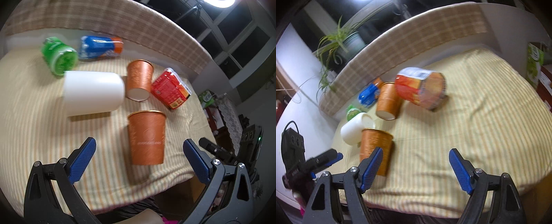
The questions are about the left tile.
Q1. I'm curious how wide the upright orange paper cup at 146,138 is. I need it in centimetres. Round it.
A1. 6 centimetres

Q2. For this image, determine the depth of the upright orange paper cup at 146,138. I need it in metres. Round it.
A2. 0.16 metres

